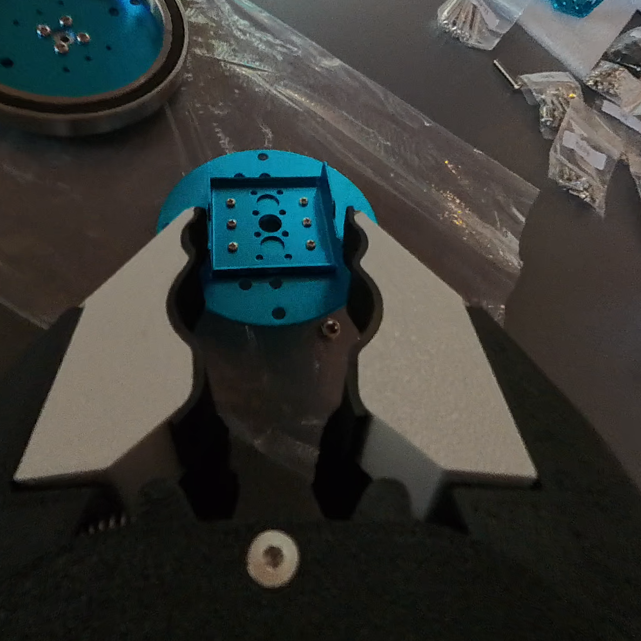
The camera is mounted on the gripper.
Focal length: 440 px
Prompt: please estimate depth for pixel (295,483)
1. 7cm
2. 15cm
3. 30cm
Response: 2

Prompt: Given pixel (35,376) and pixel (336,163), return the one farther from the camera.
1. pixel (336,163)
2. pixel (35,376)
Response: 1

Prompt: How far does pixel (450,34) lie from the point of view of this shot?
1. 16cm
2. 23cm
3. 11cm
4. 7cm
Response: 2

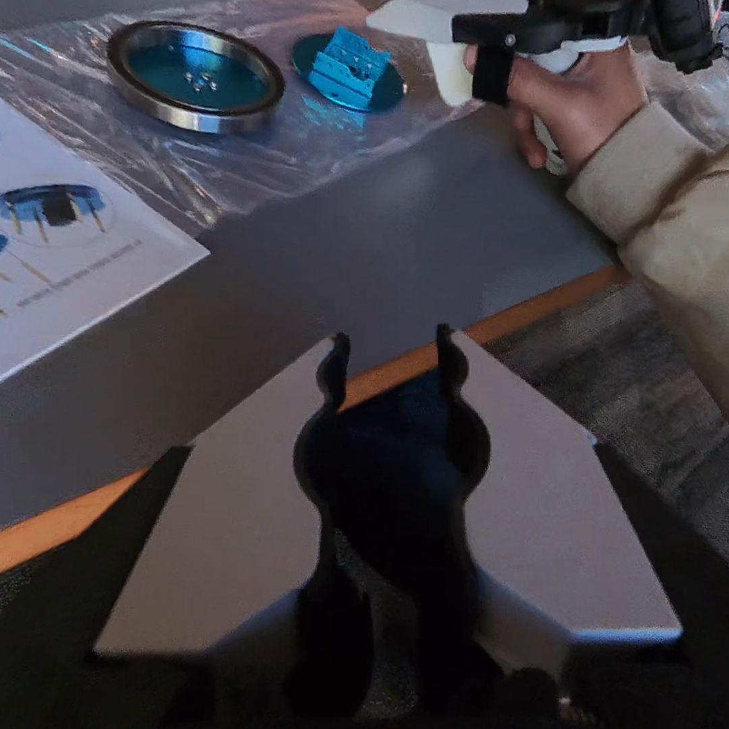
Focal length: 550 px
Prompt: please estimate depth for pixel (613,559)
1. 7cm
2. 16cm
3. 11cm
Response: 1

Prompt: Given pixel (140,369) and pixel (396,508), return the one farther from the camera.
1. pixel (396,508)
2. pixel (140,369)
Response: 1

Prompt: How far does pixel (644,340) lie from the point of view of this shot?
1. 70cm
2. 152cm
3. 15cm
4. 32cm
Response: 2

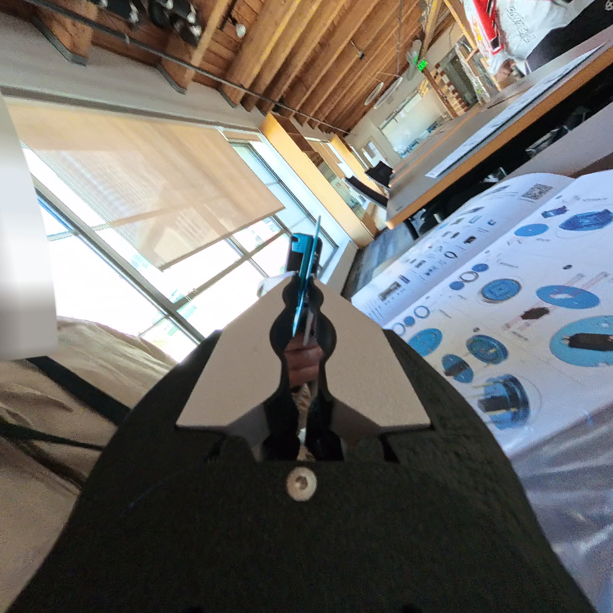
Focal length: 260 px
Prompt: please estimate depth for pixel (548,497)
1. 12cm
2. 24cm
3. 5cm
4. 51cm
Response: 1

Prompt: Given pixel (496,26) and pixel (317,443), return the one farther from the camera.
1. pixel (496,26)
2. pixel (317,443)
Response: 1

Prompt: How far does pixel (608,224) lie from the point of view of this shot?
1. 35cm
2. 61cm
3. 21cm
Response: 3

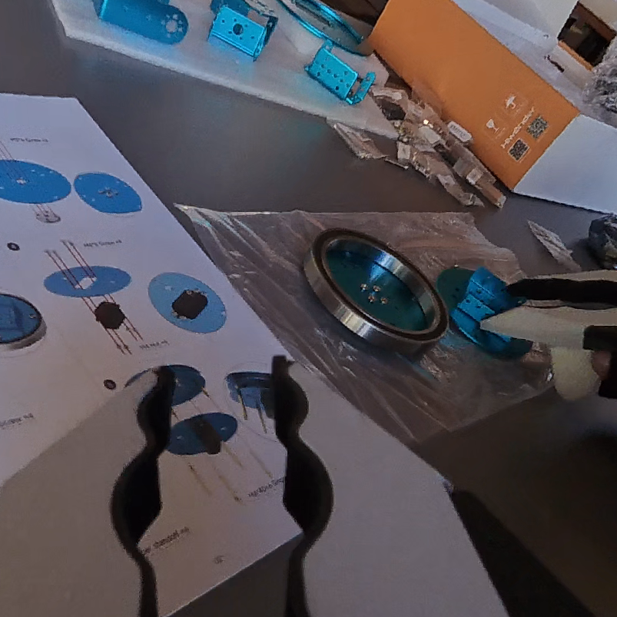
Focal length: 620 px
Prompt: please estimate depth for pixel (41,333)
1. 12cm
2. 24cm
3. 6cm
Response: 2

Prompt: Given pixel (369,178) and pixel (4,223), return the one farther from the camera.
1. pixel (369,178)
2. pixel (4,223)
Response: 1

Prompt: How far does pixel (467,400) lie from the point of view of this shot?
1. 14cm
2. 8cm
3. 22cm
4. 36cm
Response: 4

